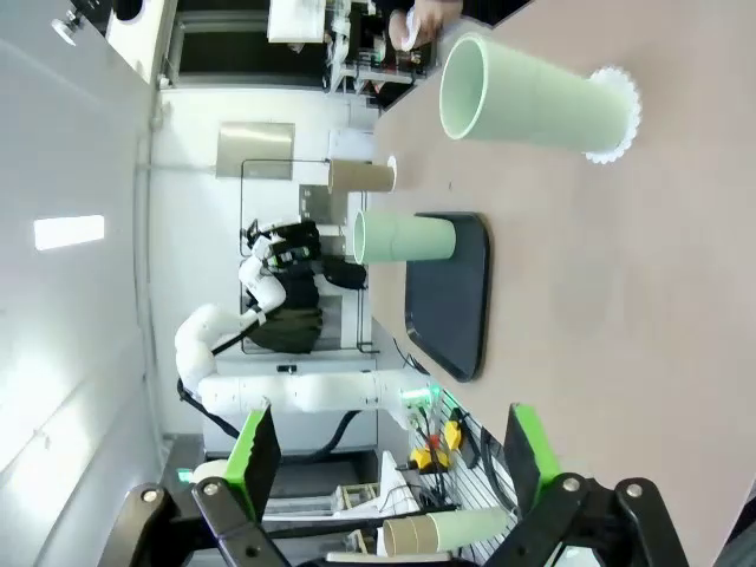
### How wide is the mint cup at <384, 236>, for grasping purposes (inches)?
about 2.8 in

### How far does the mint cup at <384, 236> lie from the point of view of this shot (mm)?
about 655 mm

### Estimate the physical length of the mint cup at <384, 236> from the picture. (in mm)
about 170 mm

